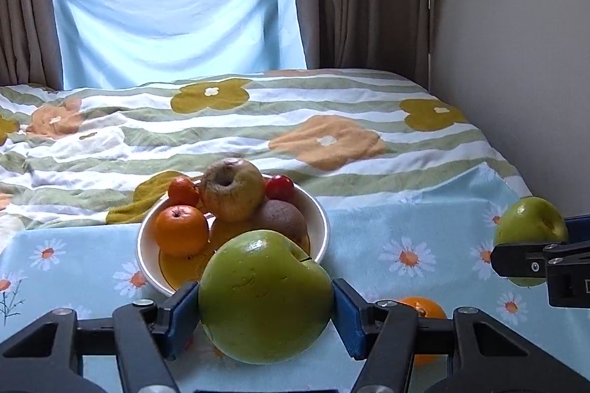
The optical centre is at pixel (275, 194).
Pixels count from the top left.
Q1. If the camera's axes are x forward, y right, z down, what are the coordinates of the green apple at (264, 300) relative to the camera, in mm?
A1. [120, 0, 32]

